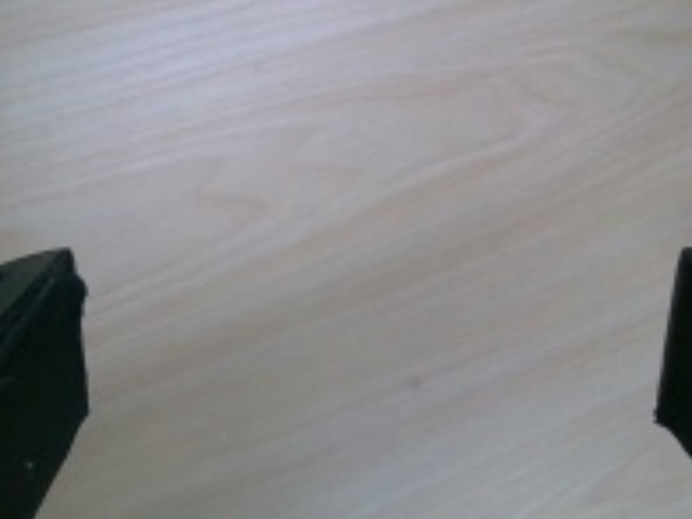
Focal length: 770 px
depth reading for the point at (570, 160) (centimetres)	33
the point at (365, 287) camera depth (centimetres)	30
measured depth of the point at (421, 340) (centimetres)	31
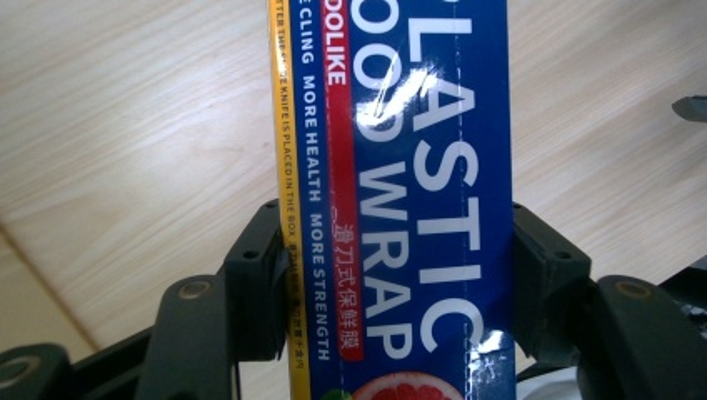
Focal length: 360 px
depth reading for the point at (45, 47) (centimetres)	18
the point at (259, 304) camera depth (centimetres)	7
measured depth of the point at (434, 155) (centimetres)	8
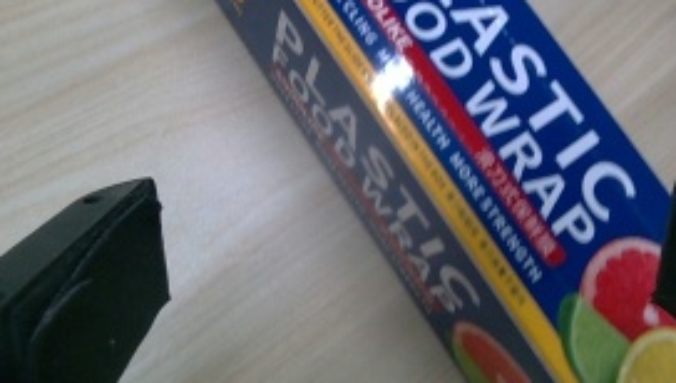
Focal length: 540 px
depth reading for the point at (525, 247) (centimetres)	11
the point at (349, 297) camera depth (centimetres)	16
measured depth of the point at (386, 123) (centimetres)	12
